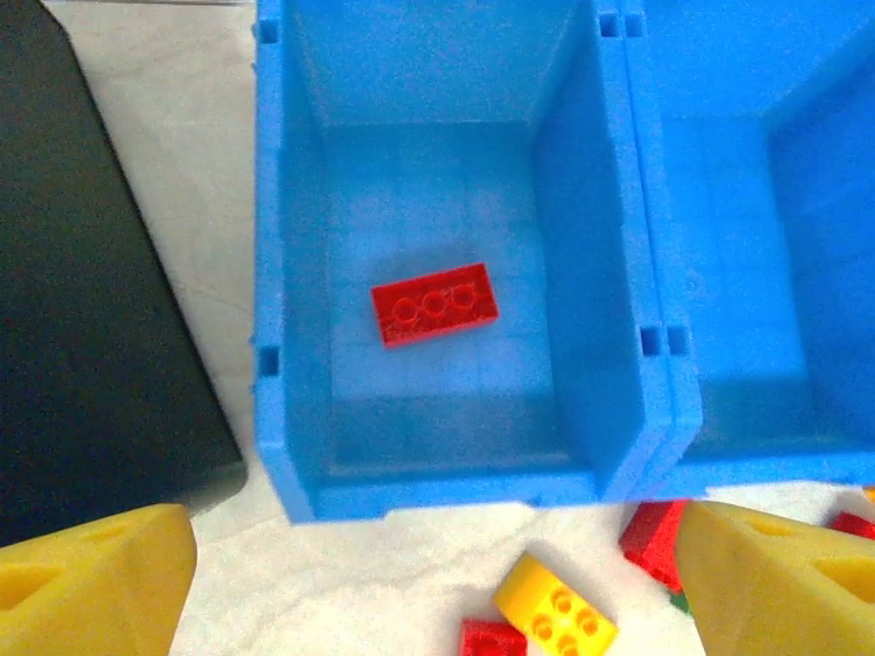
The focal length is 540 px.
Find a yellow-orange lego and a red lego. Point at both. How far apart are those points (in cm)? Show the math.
Yellow-orange lego: at (536, 602), depth ≈ 27.1 cm
Red lego: at (429, 306), depth ≈ 28.6 cm
Offset across the image ≈ 16.0 cm
Depth offset = 28.6 − 27.1 = 1.5 cm
Distance = √(offset across the image² + depth offset²) = √(16.0² + 1.5²) = 16.1 cm
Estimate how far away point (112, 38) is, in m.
0.339
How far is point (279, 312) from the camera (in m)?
0.195
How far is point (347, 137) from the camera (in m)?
0.320
